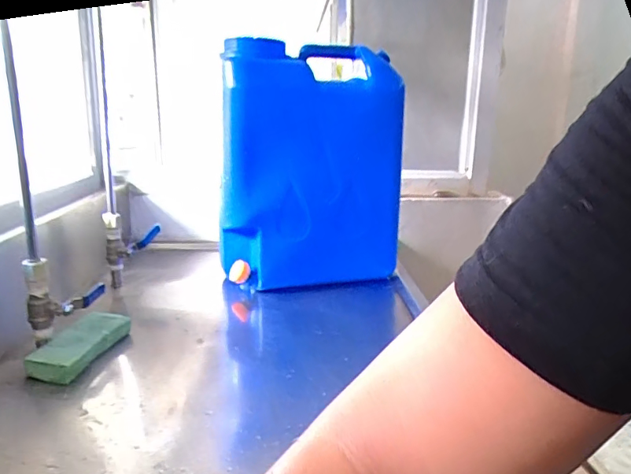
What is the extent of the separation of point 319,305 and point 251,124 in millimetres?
322

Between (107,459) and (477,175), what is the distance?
1018 mm

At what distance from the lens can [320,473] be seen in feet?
0.690

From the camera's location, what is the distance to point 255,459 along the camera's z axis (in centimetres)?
47.6

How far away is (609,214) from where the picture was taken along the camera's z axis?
0.184 metres

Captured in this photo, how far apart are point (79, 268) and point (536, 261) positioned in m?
0.899

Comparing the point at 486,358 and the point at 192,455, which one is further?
the point at 192,455

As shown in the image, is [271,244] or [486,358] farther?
[271,244]

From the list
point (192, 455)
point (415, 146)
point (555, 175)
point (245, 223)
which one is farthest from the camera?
point (415, 146)

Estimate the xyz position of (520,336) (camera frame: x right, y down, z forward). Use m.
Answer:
(0.080, 0.039, 0.194)

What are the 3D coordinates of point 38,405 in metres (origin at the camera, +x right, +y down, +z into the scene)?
(-0.311, 0.189, 0.555)

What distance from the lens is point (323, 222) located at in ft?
2.842

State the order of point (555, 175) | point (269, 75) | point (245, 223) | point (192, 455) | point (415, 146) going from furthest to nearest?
point (415, 146), point (245, 223), point (269, 75), point (192, 455), point (555, 175)

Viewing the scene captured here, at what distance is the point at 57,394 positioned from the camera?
0.579 meters

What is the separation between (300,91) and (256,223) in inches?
8.99

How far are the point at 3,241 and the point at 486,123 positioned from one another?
3.310 feet

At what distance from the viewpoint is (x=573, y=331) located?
188 millimetres

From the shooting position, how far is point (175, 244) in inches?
45.12

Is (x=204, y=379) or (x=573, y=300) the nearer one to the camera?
(x=573, y=300)

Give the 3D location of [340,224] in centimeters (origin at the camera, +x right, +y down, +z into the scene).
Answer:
(4.4, -2.2, 88.4)

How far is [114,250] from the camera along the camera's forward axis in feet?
2.869

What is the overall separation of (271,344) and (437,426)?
1.734 ft

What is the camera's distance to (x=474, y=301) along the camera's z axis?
0.694 feet
